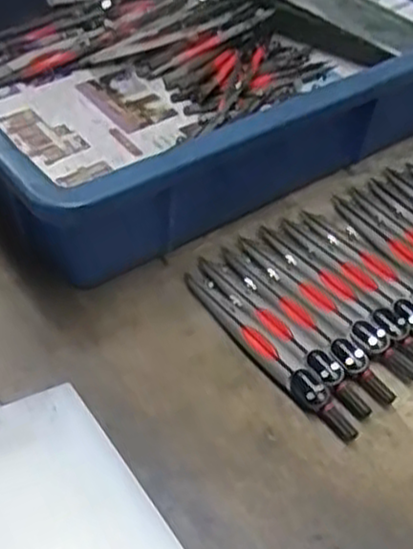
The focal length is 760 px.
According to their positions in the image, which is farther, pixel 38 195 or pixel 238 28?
pixel 238 28

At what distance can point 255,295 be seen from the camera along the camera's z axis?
416 mm

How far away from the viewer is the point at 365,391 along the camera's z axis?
0.377 metres

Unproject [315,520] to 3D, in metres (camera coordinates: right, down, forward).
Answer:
(0.048, 0.110, 0.331)

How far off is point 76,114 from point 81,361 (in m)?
0.208

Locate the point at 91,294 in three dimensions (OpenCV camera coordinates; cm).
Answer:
(-6.3, 1.2, 42.1)

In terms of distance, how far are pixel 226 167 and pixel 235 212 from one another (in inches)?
2.07

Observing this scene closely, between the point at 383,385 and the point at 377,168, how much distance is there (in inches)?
7.39

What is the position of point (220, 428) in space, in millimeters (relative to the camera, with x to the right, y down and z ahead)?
(7, 75, 364)

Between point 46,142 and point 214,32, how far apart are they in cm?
15.7

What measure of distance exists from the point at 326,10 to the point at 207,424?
1.145 ft

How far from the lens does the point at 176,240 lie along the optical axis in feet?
1.429

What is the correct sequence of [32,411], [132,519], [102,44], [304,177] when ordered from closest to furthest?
[132,519], [32,411], [304,177], [102,44]

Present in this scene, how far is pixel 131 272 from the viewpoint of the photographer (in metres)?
0.431

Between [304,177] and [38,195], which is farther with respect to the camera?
[304,177]

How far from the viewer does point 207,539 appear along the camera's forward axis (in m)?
0.323

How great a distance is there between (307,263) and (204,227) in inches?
2.50

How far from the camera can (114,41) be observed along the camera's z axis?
56.6 centimetres

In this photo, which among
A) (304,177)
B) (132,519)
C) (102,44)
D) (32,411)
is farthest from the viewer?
(102,44)

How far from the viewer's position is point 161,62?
0.563m

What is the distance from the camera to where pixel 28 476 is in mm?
326

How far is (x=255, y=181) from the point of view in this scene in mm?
443

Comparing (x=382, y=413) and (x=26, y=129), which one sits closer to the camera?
(x=382, y=413)
